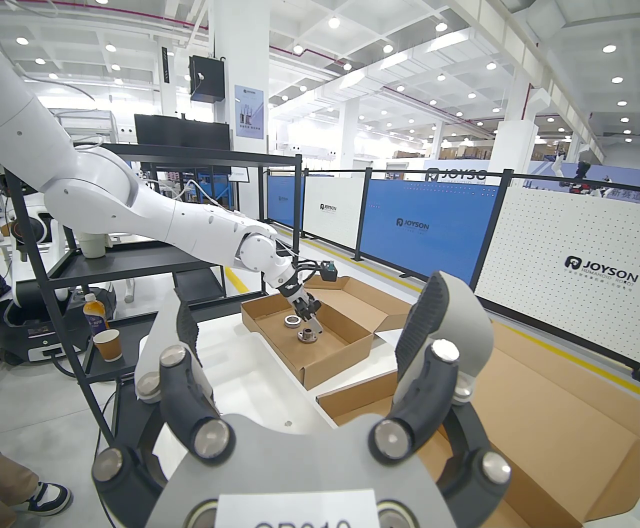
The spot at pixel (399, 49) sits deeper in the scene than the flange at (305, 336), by 2.99 m.
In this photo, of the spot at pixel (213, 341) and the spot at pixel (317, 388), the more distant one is the spot at pixel (213, 341).
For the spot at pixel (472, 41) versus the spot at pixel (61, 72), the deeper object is the spot at pixel (61, 72).
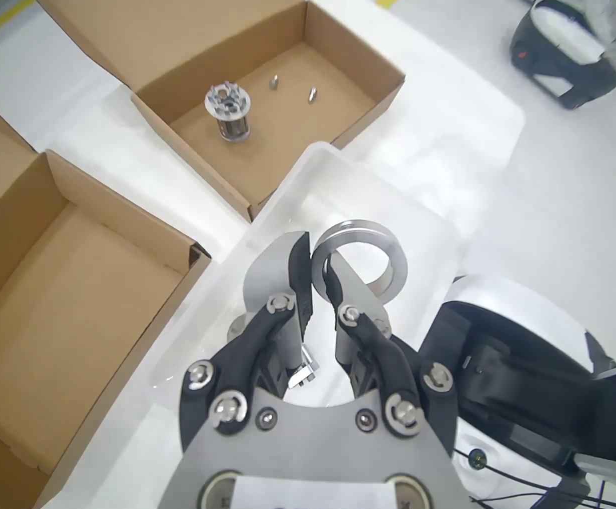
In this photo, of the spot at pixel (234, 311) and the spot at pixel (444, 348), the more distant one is the spot at pixel (444, 348).
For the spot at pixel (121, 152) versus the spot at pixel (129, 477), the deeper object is the spot at pixel (121, 152).
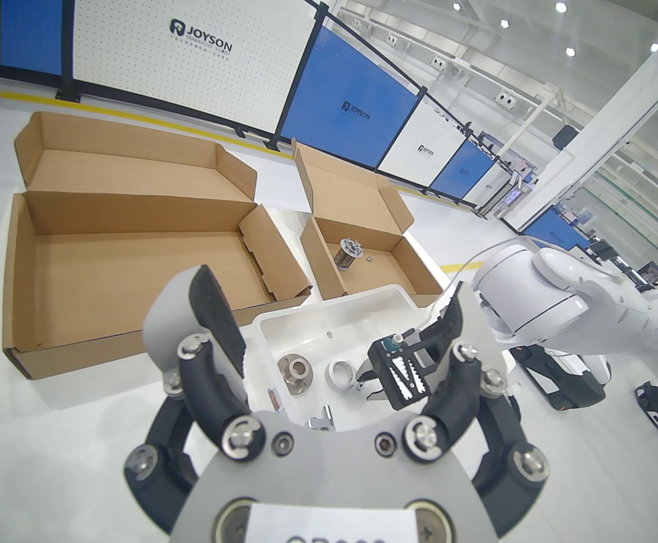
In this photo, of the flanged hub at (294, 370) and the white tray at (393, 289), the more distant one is the white tray.
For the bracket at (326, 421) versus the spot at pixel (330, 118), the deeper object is the spot at pixel (330, 118).
